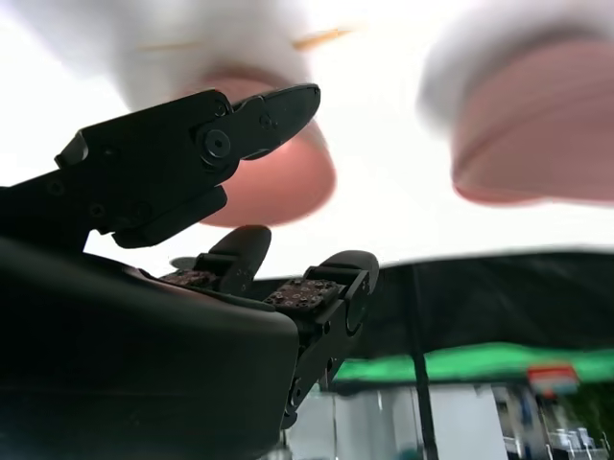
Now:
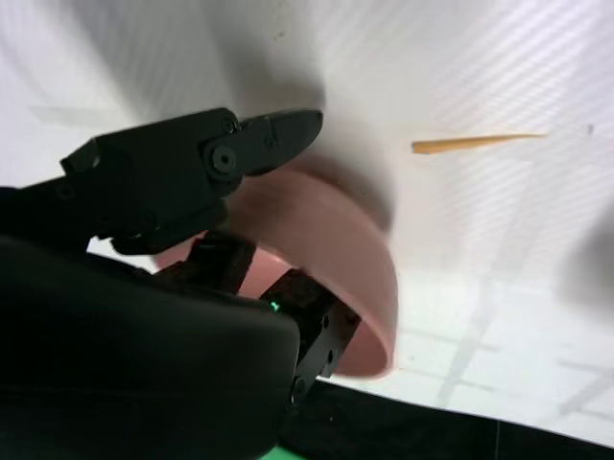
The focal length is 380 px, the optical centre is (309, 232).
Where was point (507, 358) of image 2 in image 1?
[395, 198]
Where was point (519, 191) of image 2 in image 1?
[367, 62]
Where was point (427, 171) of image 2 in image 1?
[304, 61]
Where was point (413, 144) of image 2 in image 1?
[290, 43]
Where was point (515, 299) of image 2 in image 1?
[387, 147]
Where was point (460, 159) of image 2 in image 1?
[324, 47]
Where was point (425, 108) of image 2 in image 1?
[292, 14]
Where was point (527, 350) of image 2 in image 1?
[405, 186]
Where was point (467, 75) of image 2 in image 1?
out of view
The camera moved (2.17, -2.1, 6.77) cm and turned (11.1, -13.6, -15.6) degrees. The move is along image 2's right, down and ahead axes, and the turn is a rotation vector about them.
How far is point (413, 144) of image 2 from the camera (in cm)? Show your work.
Match in image 1: (290, 43)
Lens distortion: small
Corrected for the turn = (290, 43) rotated by (-11.1, 13.6, 15.6) degrees = (418, 137)
Parallax in y = 137 - 144 = -7 px, too small to triangulate
Depth ~ 14.9 cm
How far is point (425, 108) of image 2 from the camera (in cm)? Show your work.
Match in image 1: (292, 14)
Lens distortion: small
Corrected for the turn = (292, 14) rotated by (-11.1, 13.6, 15.6) degrees = (427, 112)
Parallax in y = 112 - 108 = 4 px, too small to triangulate
Depth ~ 13.6 cm
